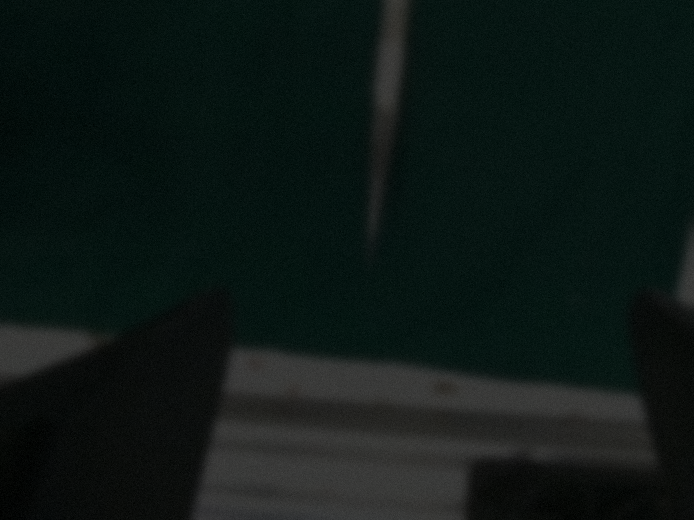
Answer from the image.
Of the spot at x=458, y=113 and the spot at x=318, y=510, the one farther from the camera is the spot at x=318, y=510.
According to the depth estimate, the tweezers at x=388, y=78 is 29.6 cm from the camera.
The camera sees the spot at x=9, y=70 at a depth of 32.8 cm.
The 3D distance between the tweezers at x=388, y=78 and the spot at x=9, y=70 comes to 17.0 cm.
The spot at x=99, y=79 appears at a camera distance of 32.2 cm.
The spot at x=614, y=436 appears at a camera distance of 35.1 cm.
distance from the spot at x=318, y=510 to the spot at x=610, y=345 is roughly 18.6 cm
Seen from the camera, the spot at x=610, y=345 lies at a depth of 32.6 cm.
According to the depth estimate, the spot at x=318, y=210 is 32.7 cm from the camera.
